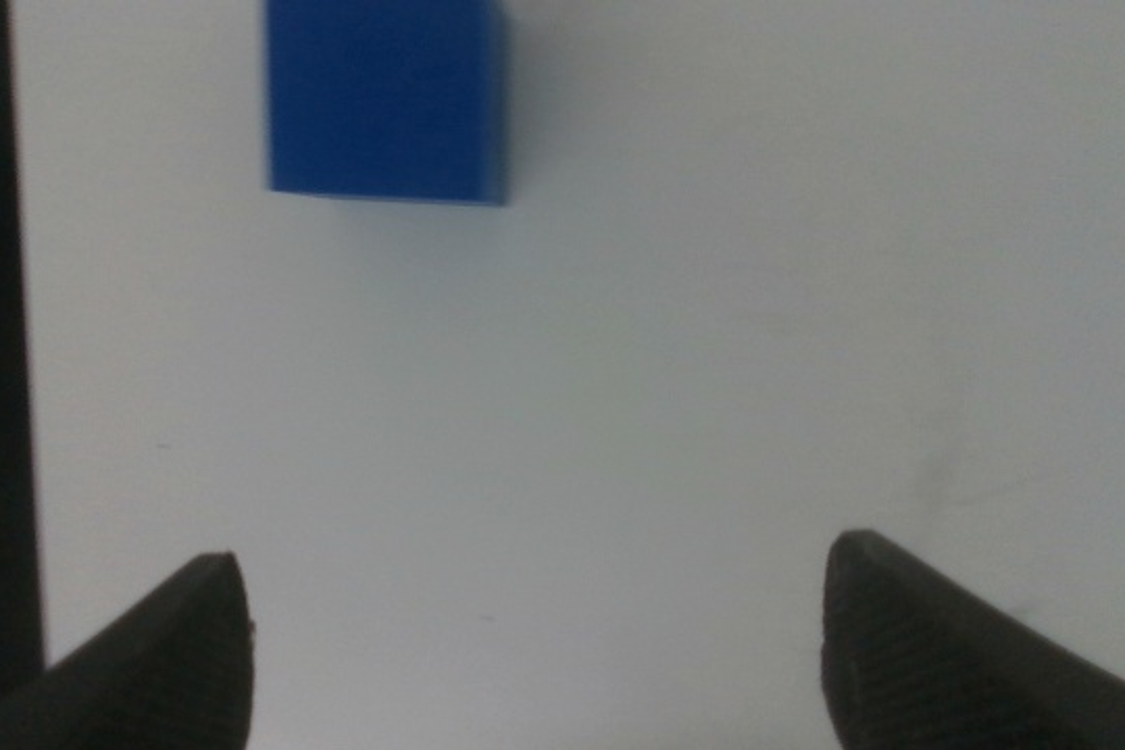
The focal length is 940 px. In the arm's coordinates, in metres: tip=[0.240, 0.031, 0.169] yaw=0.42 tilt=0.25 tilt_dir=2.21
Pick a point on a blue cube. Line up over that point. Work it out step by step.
Blue cube: pixel (386, 65)
Going straight down, the gripper lands at: (560, 419)
Error right in the picture: about -0.035 m
Error up in the picture: about 0.090 m
Picture right, in the arm's axes = (cos(yaw), sin(yaw)) = (cos(0.42), sin(0.42)) = (0.913, 0.408)
Picture up, in the arm's axes = (-sin(yaw), cos(yaw)) = (-0.408, 0.913)
Move = error right * picture right + error up * picture up = -0.035 * (0.913, 0.408) + 0.090 * (-0.408, 0.913) = (-0.069, 0.068) m
Target = tip + move = (0.240, 0.031) + (-0.069, 0.068) = (0.171, 0.099) m
Distance to move = sqrt((-0.069)^2 + 0.068^2) = 0.097 m
Lined up to begin with (within 0.02 m)? 0.097 >= 0.02, so no
